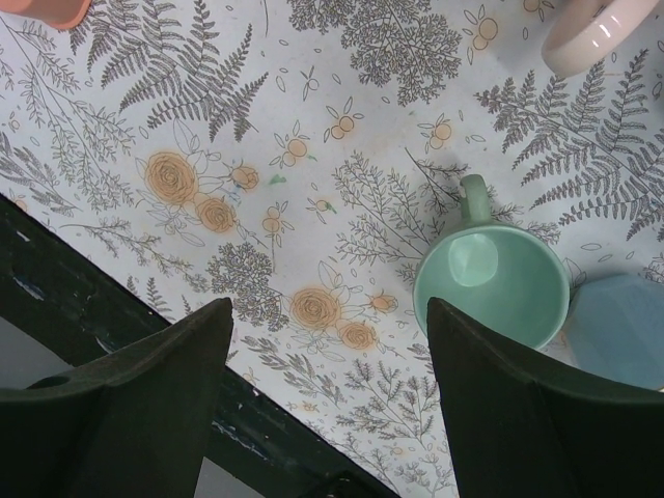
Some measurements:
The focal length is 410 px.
- What distance is there between the spot at (458,343) and the spot at (243,17) (cm)? Round it. Format: JSON
- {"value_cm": 23}
- What distance is there between the spot at (236,336) and the spot at (194,474) (cm)? Round it. Format: JSON
- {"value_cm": 25}
- What distance is there between the spot at (429,40) and the spot at (65,99) (cm)? Round it. Format: JSON
- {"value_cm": 25}
- At what distance from the camera does the spot at (236,336) appear (cm)? Round it. Format: JSON
- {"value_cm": 35}
- What distance separates the spot at (99,376) from the camera (cm)? Round it. Format: JSON
- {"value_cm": 8}
